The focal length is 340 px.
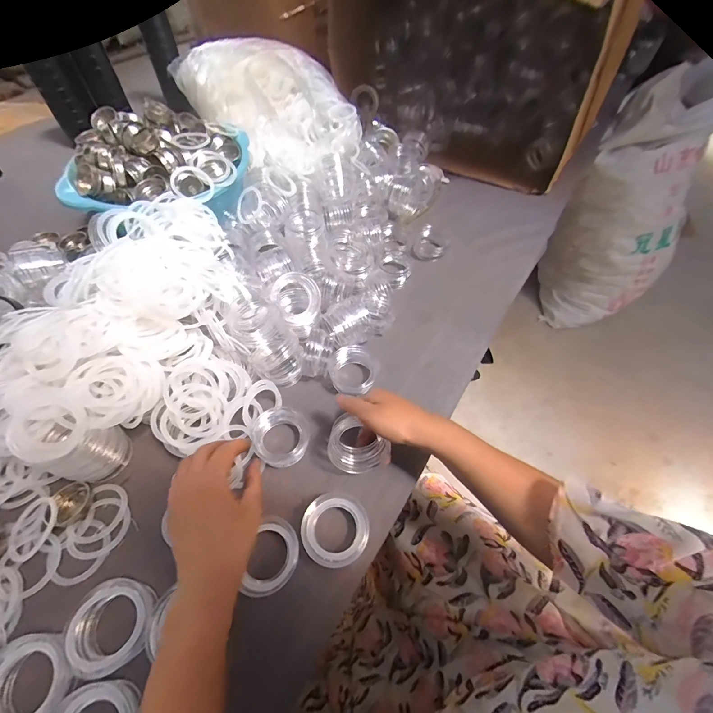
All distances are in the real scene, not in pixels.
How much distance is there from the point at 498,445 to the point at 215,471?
3.824ft

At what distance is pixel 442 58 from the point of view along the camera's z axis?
0.845 metres

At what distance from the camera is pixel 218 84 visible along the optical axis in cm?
73.3

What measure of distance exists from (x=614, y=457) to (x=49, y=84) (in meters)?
1.794

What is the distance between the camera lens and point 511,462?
1.116 ft

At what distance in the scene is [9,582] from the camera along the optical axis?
335mm

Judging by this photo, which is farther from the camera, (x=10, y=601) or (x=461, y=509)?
(x=461, y=509)

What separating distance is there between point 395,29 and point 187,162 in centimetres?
77.2

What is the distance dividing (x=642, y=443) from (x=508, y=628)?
1047 mm

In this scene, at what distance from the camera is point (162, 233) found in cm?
46.2

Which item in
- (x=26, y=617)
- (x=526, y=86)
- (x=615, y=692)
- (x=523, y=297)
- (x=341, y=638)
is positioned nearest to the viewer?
(x=615, y=692)

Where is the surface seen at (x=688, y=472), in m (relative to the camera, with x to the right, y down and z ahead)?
(1.071, 0.373, 1.094)

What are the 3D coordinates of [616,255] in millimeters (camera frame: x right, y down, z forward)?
(920, -358, 1201)

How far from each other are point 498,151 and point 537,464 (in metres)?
1.002

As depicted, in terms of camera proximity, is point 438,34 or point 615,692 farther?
point 438,34

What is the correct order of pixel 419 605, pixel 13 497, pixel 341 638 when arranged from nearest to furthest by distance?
1. pixel 13 497
2. pixel 419 605
3. pixel 341 638

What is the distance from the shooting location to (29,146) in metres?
0.782

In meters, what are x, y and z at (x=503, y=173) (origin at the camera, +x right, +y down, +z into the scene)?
(0.379, -0.470, 0.872)

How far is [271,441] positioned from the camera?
42.3cm

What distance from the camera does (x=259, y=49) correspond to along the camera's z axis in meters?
0.705

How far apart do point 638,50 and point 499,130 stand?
98.0 cm

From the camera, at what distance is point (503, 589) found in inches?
16.21

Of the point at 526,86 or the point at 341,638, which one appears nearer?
the point at 341,638
